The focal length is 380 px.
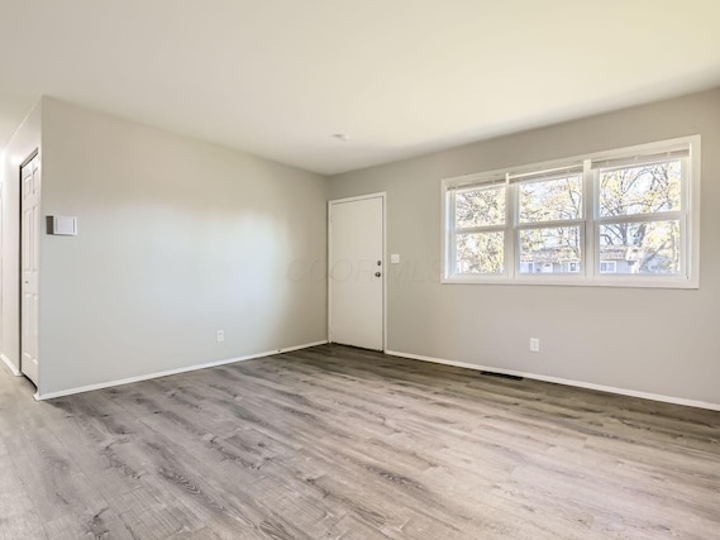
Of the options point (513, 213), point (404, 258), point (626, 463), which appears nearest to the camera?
point (626, 463)

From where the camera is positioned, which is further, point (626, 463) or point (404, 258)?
point (404, 258)

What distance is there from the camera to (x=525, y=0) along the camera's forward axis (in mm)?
1891

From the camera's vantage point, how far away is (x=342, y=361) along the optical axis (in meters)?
4.37

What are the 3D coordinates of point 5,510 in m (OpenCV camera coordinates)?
(-1.54, 1.04, 1.67)

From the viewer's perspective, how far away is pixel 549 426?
2527 millimetres

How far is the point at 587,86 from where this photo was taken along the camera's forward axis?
274cm

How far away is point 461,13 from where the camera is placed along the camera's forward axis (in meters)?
1.99

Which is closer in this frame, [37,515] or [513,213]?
[37,515]

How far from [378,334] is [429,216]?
1.64m

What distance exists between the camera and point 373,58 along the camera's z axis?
243 cm

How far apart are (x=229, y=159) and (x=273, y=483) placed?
3.45m

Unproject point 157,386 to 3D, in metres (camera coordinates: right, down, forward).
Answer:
(-1.79, 1.03, 3.39)

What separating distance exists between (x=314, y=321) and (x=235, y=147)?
2.44 meters

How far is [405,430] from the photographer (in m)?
2.49

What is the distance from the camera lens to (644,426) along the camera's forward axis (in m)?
2.51

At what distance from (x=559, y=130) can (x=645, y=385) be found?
2301 millimetres

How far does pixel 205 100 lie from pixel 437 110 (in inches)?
74.7

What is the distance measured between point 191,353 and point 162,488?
226cm

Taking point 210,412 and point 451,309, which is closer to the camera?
point 210,412

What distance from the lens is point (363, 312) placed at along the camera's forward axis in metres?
5.03

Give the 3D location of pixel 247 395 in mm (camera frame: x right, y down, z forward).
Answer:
(-940, 1048, 3181)

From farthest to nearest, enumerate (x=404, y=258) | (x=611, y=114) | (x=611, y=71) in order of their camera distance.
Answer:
(x=404, y=258), (x=611, y=114), (x=611, y=71)
